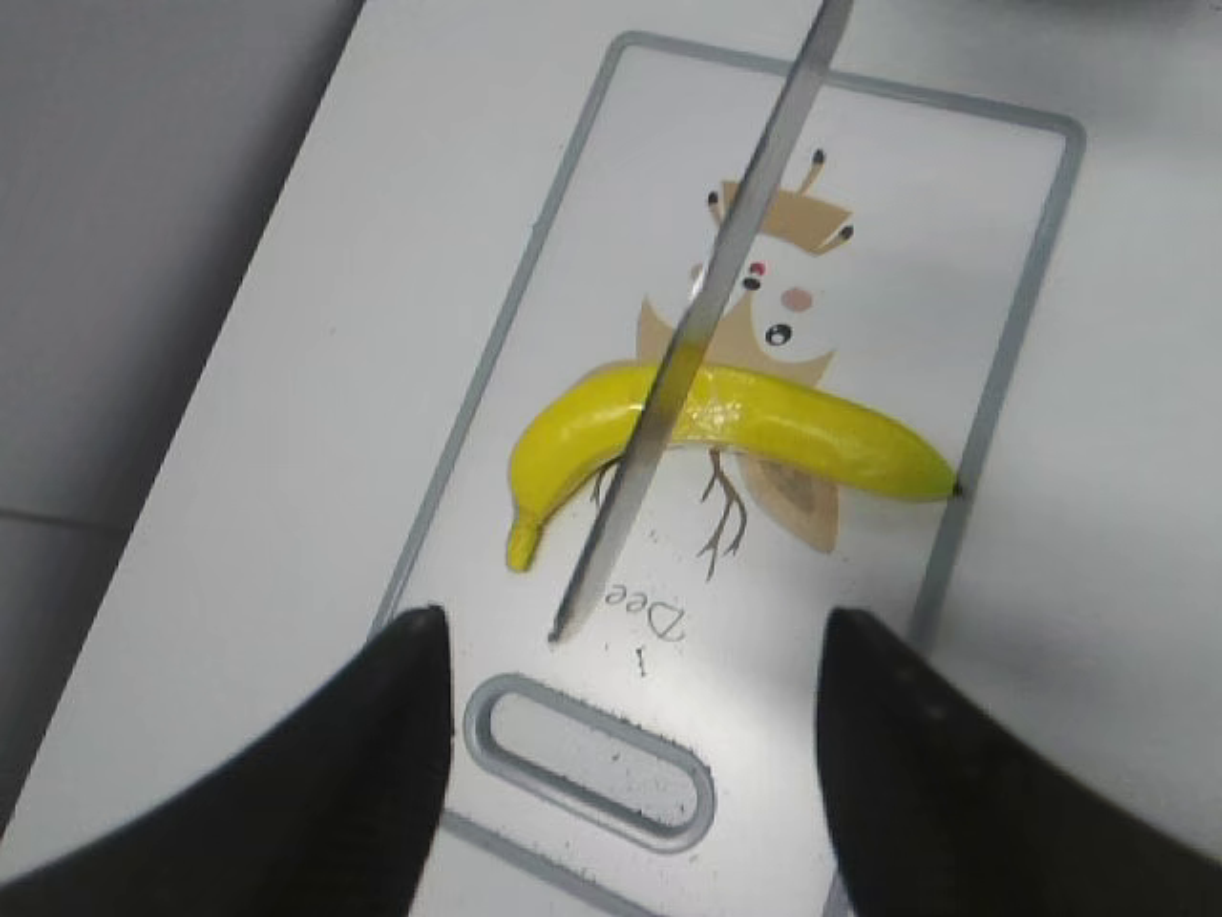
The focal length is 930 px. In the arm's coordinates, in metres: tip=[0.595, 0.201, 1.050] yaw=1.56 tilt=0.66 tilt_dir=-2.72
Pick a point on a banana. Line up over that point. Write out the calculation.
Banana: pixel (841, 430)
Going straight down, the gripper lands at: (832, 664)
Error right in the picture: about 0.009 m
Error up in the picture: about 0.086 m
Picture right, in the arm's axes = (cos(yaw), sin(yaw)) = (cos(1.56), sin(1.56)) = (0.011, 1.000)
Picture up, in the arm's axes = (-sin(yaw), cos(yaw)) = (-1.000, 0.011)
Move = error right * picture right + error up * picture up = 0.009 * (0.011, 1.000) + 0.086 * (-1.000, 0.011) = (-0.086, 0.010) m
Goal = tip + move = (0.595, 0.201) + (-0.086, 0.010) = (0.509, 0.211) m
Distance to move = sqrt((-0.086)^2 + 0.010^2) = 0.087 m
Lined up before the move (within 0.02 m)? 0.087 >= 0.02, so no
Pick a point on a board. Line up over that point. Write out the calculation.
Board: pixel (993, 249)
Going straight down, the gripper lands at: (832, 664)
Error right in the picture: about 0.069 m
Error up in the picture: about 0.165 m
Picture right, in the arm's axes = (cos(yaw), sin(yaw)) = (cos(1.56), sin(1.56)) = (0.011, 1.000)
Picture up, in the arm's axes = (-sin(yaw), cos(yaw)) = (-1.000, 0.011)
Move = error right * picture right + error up * picture up = 0.069 * (0.011, 1.000) + 0.165 * (-1.000, 0.011) = (-0.164, 0.071) m
Goal = tip + move = (0.595, 0.201) + (-0.164, 0.071) = (0.431, 0.272) m
Distance to move = sqrt((-0.164)^2 + 0.071^2) = 0.179 m
Lined up before the move (within 0.02 m)? 0.179 >= 0.02, so no
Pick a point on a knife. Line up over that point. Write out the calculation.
Knife: pixel (707, 325)
Going straight down, the gripper lands at: (832, 664)
Error right in the picture: about -0.047 m
Error up in the picture: about 0.141 m
Picture right, in the arm's axes = (cos(yaw), sin(yaw)) = (cos(1.56), sin(1.56)) = (0.011, 1.000)
Picture up, in the arm's axes = (-sin(yaw), cos(yaw)) = (-1.000, 0.011)
Move = error right * picture right + error up * picture up = -0.047 * (0.011, 1.000) + 0.141 * (-1.000, 0.011) = (-0.142, -0.045) m
Goal = tip + move = (0.595, 0.201) + (-0.142, -0.045) = (0.453, 0.156) m
Distance to move = sqrt((-0.142)^2 + (-0.045)^2) = 0.149 m
Lined up before the move (within 0.02 m)? 0.149 >= 0.02, so no
